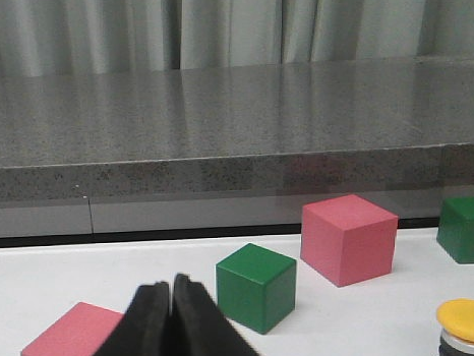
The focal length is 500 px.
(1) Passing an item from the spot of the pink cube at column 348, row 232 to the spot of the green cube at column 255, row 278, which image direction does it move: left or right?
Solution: left
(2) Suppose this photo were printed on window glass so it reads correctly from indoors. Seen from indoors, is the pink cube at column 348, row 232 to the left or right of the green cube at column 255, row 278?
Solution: right
